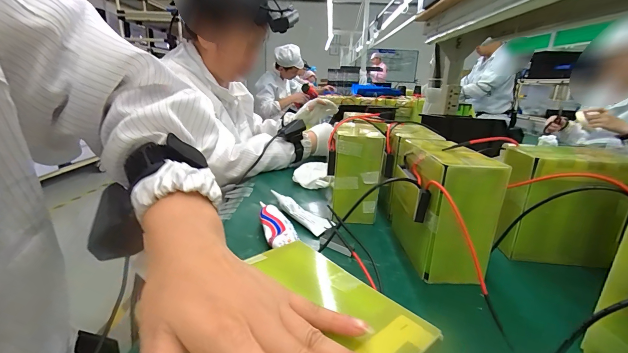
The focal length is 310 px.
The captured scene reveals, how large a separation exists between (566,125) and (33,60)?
1981mm

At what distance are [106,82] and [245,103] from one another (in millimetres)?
827

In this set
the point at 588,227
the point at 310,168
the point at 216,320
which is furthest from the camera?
the point at 310,168

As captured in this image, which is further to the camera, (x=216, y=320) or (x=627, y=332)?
(x=627, y=332)

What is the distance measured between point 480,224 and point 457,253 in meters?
0.04

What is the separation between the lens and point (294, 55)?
2422mm

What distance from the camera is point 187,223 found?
0.20 meters

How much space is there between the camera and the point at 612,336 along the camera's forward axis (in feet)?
0.82

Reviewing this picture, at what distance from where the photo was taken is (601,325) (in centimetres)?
25.7

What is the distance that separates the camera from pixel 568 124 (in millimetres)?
1557

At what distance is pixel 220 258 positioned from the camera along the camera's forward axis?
190mm

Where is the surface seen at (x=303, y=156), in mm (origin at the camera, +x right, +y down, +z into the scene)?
(-28, -53, 828)

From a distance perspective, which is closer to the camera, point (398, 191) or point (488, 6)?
point (398, 191)

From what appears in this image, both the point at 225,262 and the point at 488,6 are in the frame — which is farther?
the point at 488,6

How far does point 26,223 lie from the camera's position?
21.2 centimetres

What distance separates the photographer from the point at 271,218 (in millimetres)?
452

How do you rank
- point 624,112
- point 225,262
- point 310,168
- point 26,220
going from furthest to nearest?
1. point 624,112
2. point 310,168
3. point 26,220
4. point 225,262

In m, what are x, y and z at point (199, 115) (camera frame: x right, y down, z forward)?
(-0.099, -0.053, 0.265)

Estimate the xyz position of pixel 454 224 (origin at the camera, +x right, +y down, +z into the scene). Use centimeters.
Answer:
(16.0, 5.5, 35.0)

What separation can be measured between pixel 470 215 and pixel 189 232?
11.73 inches

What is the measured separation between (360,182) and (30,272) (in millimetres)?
392

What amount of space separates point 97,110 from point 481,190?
1.194 feet

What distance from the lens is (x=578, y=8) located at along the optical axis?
0.66 m
